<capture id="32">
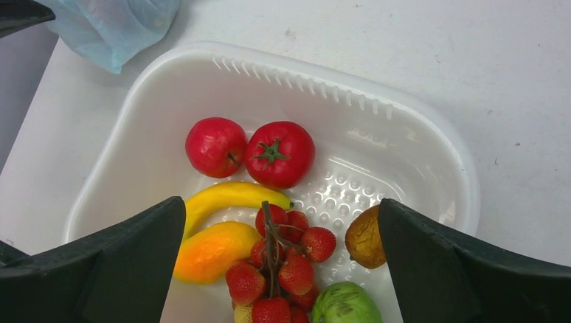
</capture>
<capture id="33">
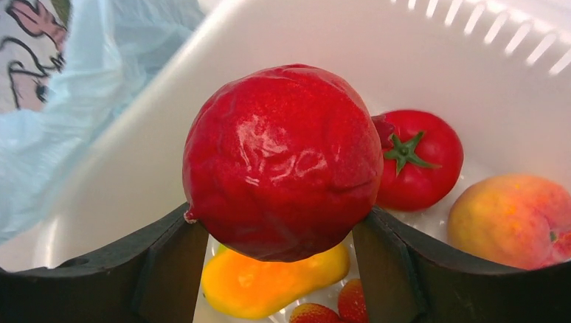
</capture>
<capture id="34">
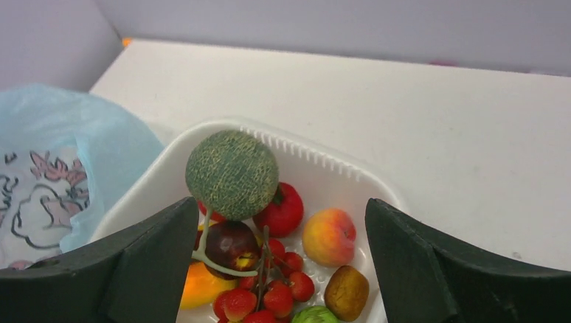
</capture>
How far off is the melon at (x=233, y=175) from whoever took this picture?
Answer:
37.8 centimeters
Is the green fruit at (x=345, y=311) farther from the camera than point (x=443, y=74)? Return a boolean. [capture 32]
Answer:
false
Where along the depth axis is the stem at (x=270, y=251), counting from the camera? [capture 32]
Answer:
30.9 centimeters
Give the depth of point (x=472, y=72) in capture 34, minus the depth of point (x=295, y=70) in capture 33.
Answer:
54.0 centimeters
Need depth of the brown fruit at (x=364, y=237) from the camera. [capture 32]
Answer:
32.9 centimeters
